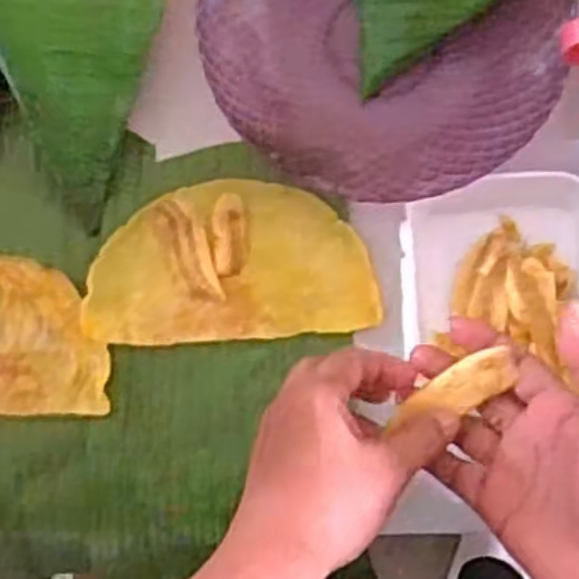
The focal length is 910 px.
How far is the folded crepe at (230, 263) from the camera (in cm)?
53.8
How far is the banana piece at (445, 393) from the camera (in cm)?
44.4
